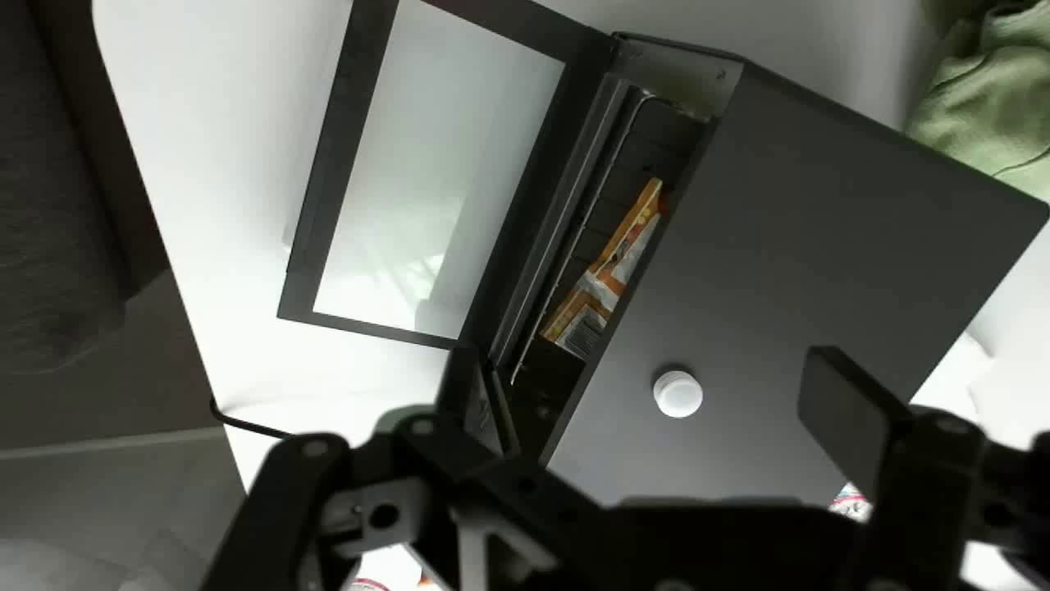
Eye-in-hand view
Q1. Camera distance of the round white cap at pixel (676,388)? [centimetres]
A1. The round white cap at pixel (676,388) sits about 34.1 cm away.

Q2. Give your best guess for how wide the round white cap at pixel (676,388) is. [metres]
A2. The round white cap at pixel (676,388): about 0.026 m.

